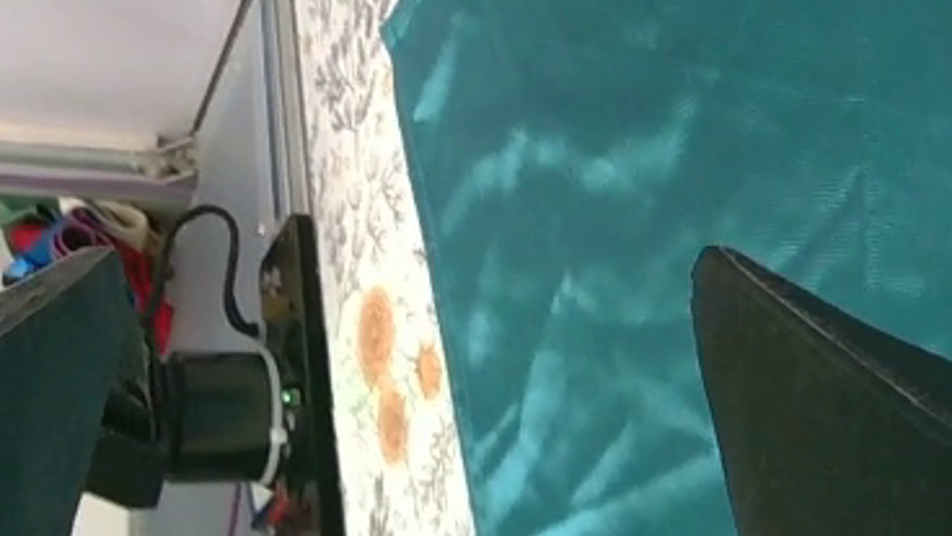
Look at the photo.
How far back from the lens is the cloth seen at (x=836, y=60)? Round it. 21 centimetres
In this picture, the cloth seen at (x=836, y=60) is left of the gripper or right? right
